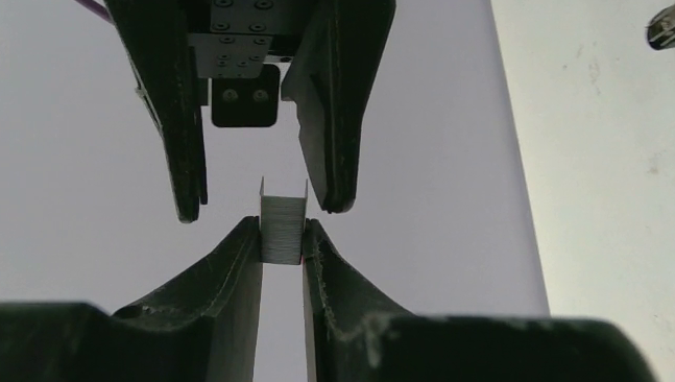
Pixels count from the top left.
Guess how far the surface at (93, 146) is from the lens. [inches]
Roughly 24.3 inches
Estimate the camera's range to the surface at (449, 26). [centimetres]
Roughly 71.2 centimetres
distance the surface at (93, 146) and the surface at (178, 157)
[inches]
Roughly 23.1 inches
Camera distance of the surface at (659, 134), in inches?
Roughly 16.3 inches
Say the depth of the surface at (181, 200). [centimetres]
Roughly 12.0 centimetres
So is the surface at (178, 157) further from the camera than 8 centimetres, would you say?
Yes
